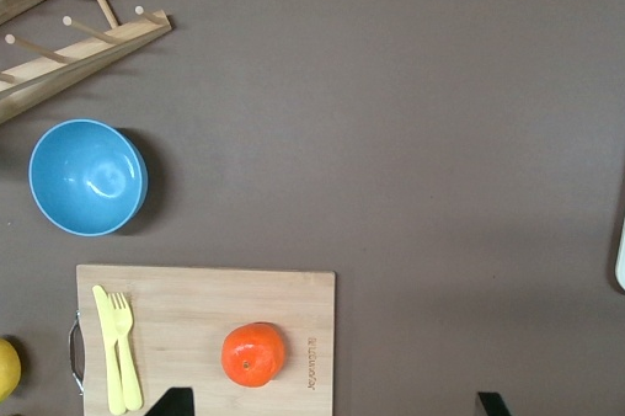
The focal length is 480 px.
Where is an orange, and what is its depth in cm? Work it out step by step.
Location: (254, 348)
Edge pixels: (253, 323), (253, 387)
Span in the image = 387 - 323 = 64 px
Real span ≈ 7.5 cm
Depth = focal length * real span / span in the image = 480 * 7.5 / 64 = 56.2 cm
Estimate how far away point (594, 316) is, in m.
0.610
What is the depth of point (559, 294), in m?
0.608
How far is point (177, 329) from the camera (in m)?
0.610
